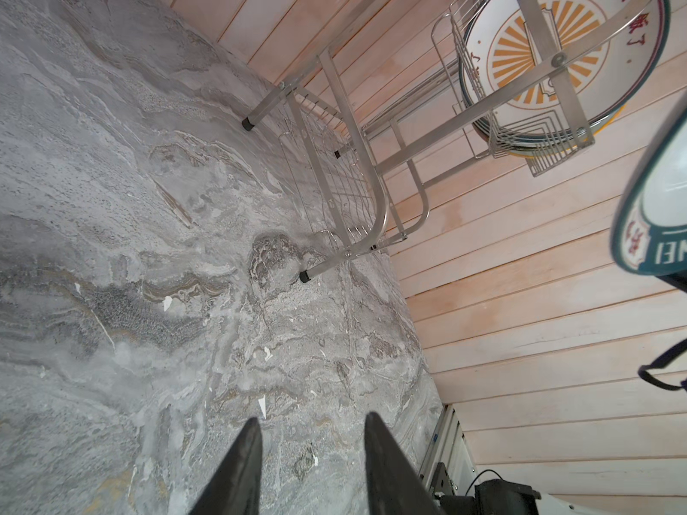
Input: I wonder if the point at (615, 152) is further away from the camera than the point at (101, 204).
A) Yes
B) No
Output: A) Yes
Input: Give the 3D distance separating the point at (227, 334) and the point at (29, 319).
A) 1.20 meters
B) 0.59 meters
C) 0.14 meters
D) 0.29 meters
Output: C) 0.14 meters
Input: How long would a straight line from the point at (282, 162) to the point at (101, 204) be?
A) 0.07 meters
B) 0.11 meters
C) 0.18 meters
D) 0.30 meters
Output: D) 0.30 meters
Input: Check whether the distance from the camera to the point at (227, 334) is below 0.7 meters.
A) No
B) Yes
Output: B) Yes
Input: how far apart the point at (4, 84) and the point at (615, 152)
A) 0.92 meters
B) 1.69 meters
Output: A) 0.92 meters
